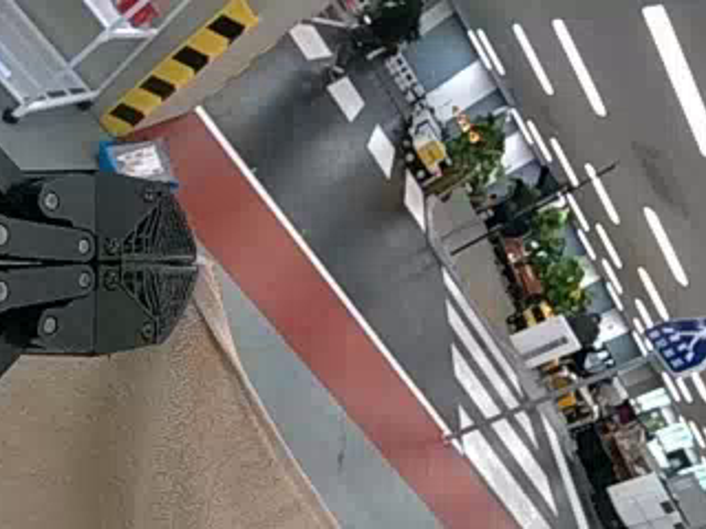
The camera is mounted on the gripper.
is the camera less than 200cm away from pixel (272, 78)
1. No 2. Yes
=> 1. No
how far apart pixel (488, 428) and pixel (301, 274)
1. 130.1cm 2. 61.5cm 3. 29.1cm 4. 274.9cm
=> 4. 274.9cm
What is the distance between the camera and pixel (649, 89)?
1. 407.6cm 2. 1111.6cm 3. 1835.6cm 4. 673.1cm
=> 1. 407.6cm
